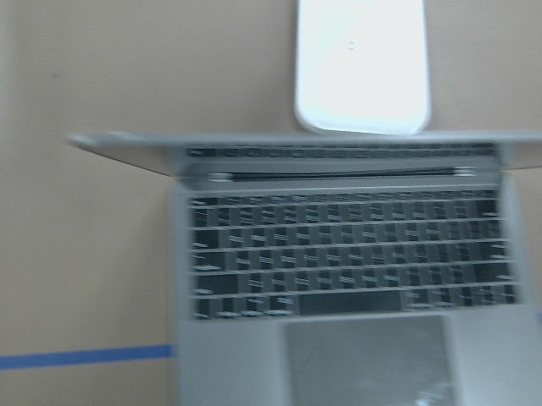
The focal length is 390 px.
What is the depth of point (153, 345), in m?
0.31
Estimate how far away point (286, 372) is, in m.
0.31
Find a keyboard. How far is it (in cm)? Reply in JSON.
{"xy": [273, 255], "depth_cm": 32.3}
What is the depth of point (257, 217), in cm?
32.8
